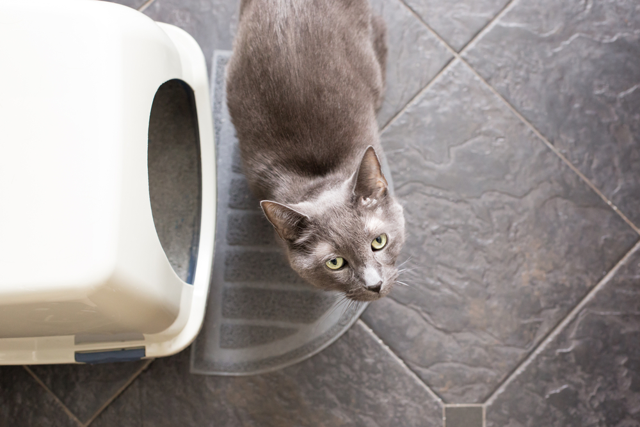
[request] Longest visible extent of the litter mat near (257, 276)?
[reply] The true length of the litter mat near (257, 276), not its pixel size, is 40.0cm.
